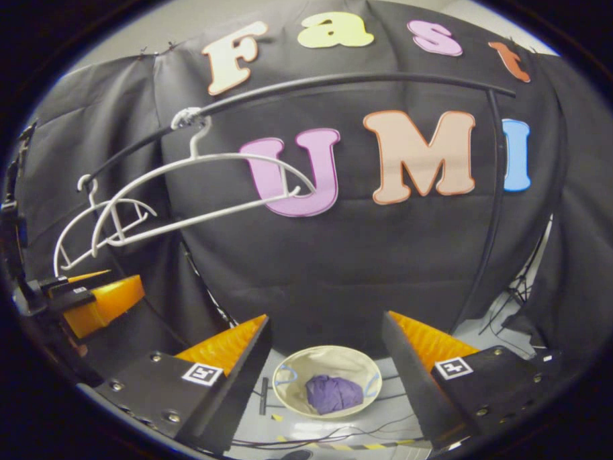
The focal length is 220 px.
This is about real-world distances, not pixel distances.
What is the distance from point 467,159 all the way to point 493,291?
723 mm

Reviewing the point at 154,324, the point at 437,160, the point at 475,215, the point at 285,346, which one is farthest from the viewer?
the point at 285,346

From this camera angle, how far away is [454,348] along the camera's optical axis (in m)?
0.078

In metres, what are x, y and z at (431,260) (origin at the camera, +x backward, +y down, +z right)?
(-0.608, 0.112, 0.404)

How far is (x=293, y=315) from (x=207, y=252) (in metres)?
0.430

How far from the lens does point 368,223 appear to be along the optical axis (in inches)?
23.10

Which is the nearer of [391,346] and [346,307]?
[391,346]

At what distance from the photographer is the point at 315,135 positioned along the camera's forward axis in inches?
19.41

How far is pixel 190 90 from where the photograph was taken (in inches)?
15.92

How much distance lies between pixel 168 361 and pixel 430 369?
0.399ft

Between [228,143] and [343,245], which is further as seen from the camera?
[343,245]

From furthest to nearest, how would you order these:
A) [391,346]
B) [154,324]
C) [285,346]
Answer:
[285,346]
[154,324]
[391,346]

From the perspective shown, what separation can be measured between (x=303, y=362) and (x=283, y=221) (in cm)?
62.9

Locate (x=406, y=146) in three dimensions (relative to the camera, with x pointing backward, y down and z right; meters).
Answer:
(-0.440, -0.229, 0.236)

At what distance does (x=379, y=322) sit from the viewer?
30.91 inches

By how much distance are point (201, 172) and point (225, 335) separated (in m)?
0.549

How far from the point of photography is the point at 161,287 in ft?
2.178

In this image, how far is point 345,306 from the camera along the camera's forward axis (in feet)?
2.480

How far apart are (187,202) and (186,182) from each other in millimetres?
73

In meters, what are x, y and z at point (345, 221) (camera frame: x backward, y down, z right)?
(-0.596, -0.028, 0.109)

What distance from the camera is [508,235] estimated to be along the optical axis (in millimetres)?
514

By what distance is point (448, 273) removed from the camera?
624 mm
